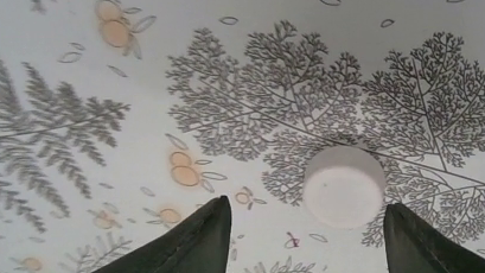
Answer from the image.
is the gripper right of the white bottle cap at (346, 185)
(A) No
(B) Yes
A
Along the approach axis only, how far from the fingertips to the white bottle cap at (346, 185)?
1.4 cm
